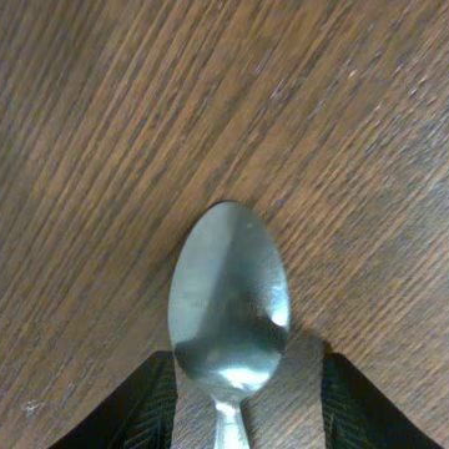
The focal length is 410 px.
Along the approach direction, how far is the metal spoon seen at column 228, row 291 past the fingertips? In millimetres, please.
6
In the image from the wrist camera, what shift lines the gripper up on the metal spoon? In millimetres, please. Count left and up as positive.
[3, 18]
